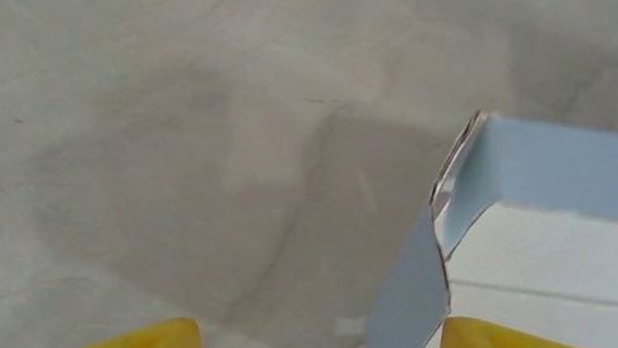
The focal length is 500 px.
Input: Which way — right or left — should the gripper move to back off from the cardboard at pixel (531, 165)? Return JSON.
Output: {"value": "left"}
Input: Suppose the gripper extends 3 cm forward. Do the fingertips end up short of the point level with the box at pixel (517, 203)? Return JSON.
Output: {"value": true}
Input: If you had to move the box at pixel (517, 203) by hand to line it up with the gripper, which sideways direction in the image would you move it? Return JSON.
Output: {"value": "left"}
